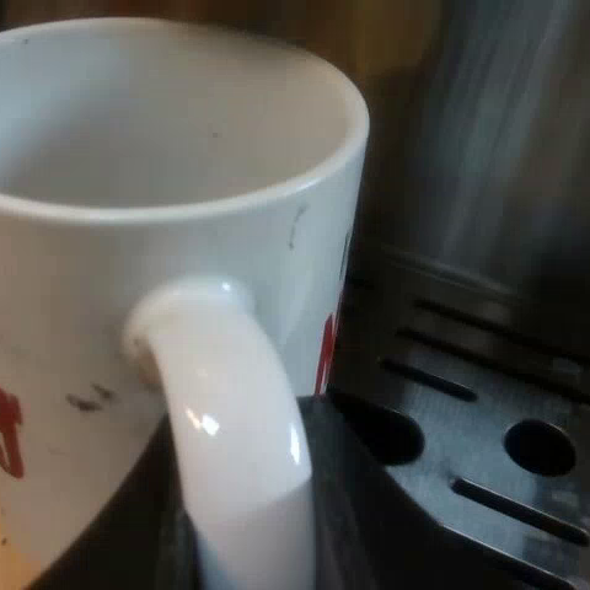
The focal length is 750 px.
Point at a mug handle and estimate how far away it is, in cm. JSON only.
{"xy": [240, 418], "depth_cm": 9.2}
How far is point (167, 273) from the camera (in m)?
0.12
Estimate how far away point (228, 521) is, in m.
0.09
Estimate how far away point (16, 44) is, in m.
0.16
